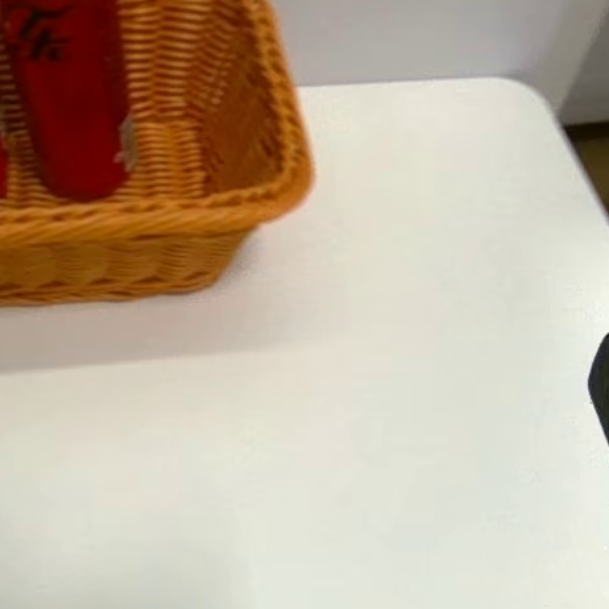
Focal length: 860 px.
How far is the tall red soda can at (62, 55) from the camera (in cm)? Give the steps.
Actual size: about 5.5 cm
Edge pixels: (10, 64), (122, 47)
Size in pixels = sqrt((122 - 10)^2 + (64 - 47)^2) = 113 px
Distance from the camera = focal length * actual size / size in pixels = 860 * 5.5 / 113 = 41.9 cm
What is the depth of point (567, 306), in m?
0.47
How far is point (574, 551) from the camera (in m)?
0.38
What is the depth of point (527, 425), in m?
0.42
